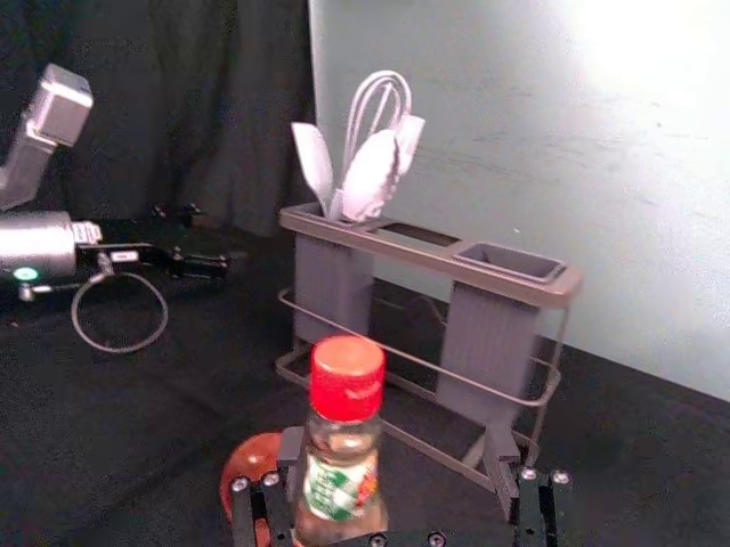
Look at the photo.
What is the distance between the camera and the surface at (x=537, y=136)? I'd estimate 30.6 inches.
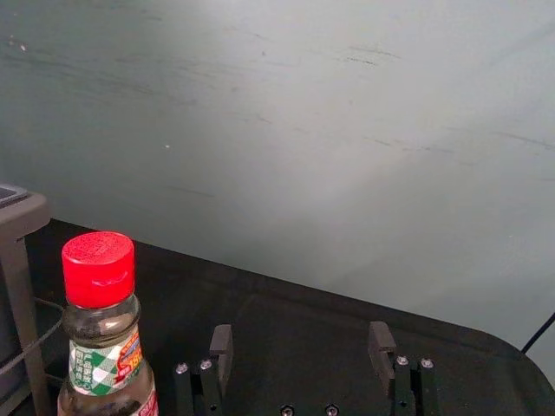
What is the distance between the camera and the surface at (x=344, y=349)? I'd estimate 13.4 inches.
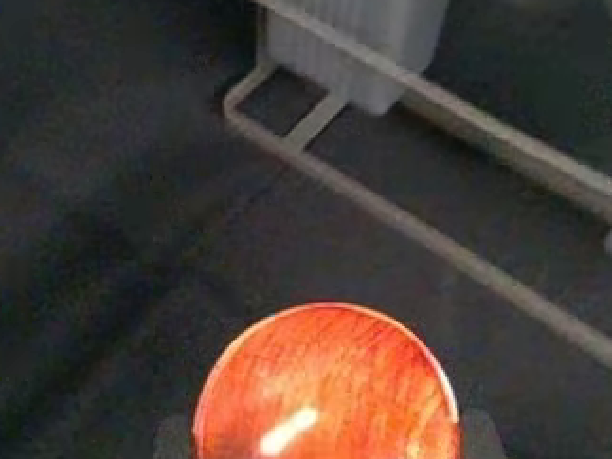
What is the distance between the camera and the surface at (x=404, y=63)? I'd estimate 10.8 inches.
